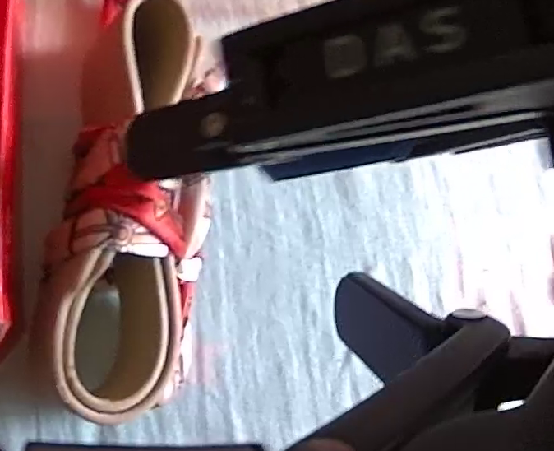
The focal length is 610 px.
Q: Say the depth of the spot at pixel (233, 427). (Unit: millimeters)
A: 207
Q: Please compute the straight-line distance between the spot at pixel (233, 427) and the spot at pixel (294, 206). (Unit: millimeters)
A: 83
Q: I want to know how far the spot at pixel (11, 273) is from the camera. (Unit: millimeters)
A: 167
